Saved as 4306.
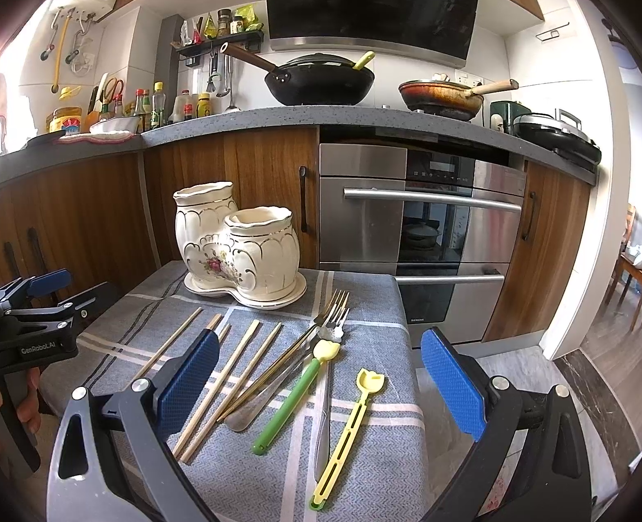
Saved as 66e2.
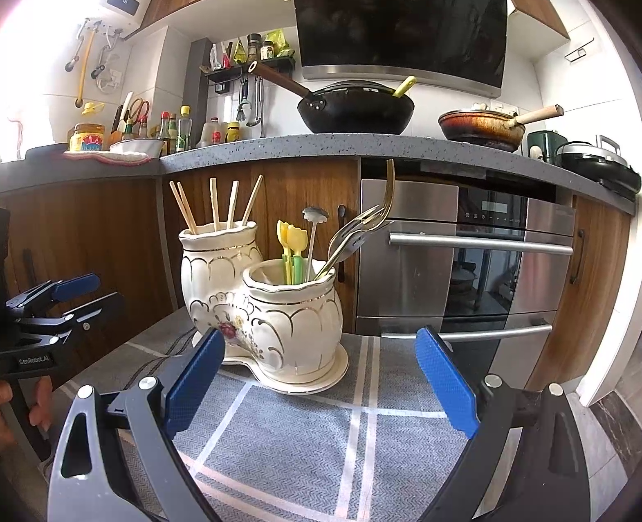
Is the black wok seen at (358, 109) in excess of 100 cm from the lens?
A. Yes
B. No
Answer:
B. No
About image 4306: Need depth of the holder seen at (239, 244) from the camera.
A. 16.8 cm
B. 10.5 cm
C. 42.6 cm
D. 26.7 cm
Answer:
D. 26.7 cm
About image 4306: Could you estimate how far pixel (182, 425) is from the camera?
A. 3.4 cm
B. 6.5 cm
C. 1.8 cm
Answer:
B. 6.5 cm
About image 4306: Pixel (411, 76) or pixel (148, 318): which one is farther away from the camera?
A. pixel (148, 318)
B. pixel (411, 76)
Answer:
B. pixel (411, 76)
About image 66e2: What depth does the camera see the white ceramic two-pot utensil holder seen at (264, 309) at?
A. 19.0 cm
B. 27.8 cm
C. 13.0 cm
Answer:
A. 19.0 cm
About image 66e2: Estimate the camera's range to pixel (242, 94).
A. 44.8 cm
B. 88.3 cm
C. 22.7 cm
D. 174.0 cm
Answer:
B. 88.3 cm
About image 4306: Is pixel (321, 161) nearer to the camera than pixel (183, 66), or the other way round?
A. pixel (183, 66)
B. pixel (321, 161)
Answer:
B. pixel (321, 161)
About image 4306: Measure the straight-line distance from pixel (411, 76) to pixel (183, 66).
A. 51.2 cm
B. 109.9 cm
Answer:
B. 109.9 cm
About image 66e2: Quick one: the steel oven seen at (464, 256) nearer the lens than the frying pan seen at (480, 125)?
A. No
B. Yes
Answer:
B. Yes
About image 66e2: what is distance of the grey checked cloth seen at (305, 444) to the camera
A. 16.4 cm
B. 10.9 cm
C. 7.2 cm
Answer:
A. 16.4 cm
